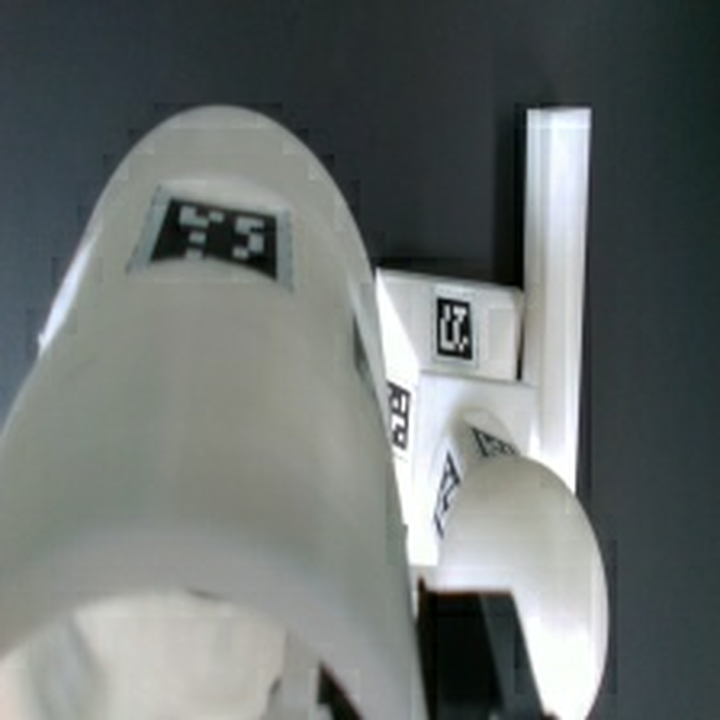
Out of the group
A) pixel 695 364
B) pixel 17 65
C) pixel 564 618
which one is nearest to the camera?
pixel 564 618

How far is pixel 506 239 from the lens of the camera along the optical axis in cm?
29.7

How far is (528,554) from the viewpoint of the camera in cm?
17.9

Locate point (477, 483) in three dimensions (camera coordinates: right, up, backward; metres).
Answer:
(0.043, -0.028, -0.196)

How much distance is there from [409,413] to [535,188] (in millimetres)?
98

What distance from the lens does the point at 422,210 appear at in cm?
28.9

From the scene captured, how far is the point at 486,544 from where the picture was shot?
186mm

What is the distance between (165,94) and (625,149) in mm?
256

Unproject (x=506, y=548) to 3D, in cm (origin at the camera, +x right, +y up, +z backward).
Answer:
(5.1, -3.9, -18.2)

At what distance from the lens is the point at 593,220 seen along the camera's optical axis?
0.30 m

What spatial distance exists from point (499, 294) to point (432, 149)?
0.06m

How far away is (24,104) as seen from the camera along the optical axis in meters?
0.26

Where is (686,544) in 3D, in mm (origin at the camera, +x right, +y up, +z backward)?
(215, -72, -341)

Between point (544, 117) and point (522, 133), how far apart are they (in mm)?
23

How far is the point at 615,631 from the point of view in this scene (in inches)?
13.65

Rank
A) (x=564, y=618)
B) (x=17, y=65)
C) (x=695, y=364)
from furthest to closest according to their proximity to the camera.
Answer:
(x=695, y=364) → (x=17, y=65) → (x=564, y=618)

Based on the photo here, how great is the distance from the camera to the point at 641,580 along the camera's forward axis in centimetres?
34.2

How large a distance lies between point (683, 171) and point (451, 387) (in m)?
0.17

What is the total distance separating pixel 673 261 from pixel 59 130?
1.146 feet

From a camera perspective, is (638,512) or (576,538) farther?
(638,512)

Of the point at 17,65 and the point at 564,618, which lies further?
the point at 17,65

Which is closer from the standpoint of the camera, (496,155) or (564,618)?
(564,618)

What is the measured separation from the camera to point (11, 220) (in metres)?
0.27
